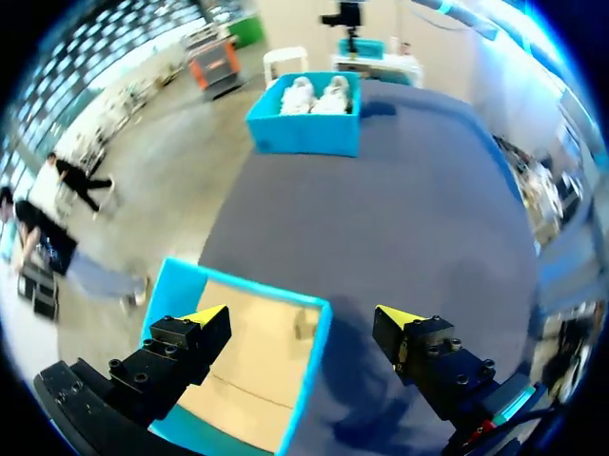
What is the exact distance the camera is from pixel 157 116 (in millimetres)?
3402

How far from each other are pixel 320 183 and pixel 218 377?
52.1 centimetres

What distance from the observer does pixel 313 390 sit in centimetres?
29.3

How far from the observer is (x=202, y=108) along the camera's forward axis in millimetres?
2784

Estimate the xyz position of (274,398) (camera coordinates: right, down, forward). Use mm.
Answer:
(-55, 323, 290)

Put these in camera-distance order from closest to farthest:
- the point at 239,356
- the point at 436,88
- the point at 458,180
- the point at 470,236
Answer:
the point at 239,356, the point at 470,236, the point at 458,180, the point at 436,88

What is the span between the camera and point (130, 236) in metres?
1.664

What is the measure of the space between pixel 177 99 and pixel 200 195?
4.350 meters

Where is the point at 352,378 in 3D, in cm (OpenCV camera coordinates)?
(9.3, 27.2, 29.5)

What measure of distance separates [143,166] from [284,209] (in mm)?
3223

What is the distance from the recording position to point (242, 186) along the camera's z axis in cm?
54.6

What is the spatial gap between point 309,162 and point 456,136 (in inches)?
22.87

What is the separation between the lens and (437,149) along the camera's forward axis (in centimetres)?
50.4

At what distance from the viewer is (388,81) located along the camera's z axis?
130.2cm

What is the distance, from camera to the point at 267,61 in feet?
5.191

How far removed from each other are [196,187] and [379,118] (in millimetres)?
1758

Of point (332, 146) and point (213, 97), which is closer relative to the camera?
point (332, 146)

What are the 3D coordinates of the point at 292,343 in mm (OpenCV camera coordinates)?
(-19, 210, 341)

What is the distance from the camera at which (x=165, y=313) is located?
0.298 meters

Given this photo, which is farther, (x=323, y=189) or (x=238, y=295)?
(x=323, y=189)

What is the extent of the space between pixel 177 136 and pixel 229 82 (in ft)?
4.891

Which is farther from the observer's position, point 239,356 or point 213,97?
point 213,97

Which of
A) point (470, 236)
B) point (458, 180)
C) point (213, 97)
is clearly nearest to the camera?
point (470, 236)
